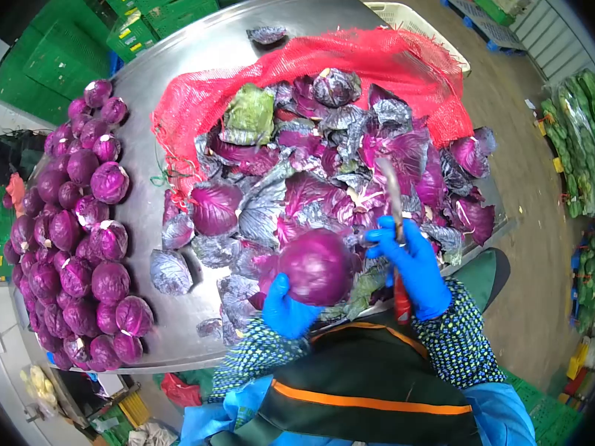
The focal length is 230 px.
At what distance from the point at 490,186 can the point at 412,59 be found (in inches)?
16.94

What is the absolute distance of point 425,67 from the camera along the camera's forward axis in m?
0.476

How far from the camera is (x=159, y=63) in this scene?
583mm

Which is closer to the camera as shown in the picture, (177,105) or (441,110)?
(441,110)

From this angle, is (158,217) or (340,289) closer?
(340,289)

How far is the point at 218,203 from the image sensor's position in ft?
1.567

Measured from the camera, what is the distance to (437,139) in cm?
39.6

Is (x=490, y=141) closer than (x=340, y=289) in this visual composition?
No

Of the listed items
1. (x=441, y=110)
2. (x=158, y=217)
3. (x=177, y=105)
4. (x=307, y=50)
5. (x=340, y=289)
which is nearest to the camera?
(x=340, y=289)

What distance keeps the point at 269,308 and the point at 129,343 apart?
500mm

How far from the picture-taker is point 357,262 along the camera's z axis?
41.1 centimetres

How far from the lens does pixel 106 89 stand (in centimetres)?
53.8

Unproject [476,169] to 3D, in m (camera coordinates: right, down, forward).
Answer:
(0.453, -0.134, 0.434)

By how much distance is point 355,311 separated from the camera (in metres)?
0.393

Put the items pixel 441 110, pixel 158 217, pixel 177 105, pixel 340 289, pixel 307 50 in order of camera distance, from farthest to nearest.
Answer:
pixel 158 217
pixel 307 50
pixel 177 105
pixel 441 110
pixel 340 289

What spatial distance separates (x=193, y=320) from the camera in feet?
1.616

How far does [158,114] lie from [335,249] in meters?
0.535

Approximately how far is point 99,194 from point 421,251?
2.322ft

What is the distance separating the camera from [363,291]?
0.362 metres

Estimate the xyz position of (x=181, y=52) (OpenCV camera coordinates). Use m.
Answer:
(-0.449, -0.664, 0.617)

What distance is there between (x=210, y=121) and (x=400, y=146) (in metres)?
0.390

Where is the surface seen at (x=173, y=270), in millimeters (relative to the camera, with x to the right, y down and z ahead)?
(-305, 118, 494)

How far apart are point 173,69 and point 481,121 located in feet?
7.465
